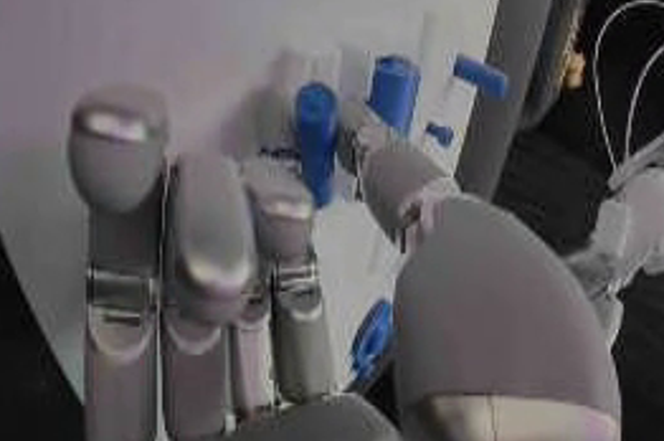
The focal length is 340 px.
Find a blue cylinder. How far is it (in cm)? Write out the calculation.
Location: (394, 82)
Opposite edges: (370, 89), (415, 98)
Apparent size = sqrt((415 - 370)^2 + (98 - 89)^2) = 46 px
True size ≈ 2.2 cm
Distance from the camera = focal length * true size / apparent size = 340 * 2.2 / 46 = 16.3 cm
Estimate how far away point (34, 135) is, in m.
0.074
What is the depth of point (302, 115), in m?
0.125
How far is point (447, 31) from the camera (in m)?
0.230
